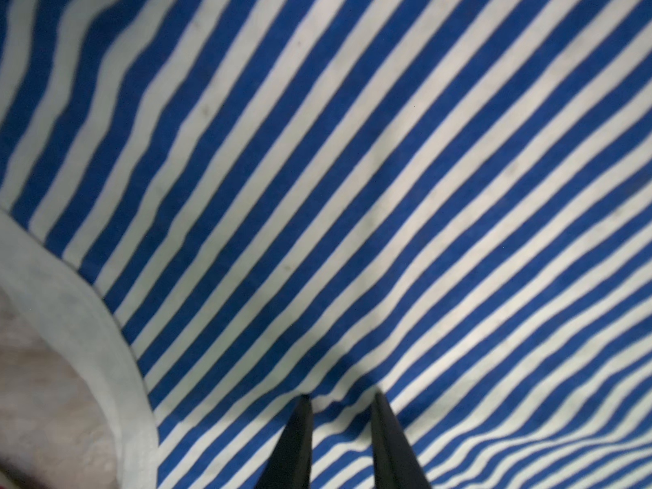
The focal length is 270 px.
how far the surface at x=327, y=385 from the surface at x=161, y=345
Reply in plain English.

That's roughly 0.059 m.

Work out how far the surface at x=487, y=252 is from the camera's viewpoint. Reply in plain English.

I'd say 0.077 m.

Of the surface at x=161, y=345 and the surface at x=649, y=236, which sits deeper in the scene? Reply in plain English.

My answer is the surface at x=161, y=345.

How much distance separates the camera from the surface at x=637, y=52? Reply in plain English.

I'd estimate 0.060 m.

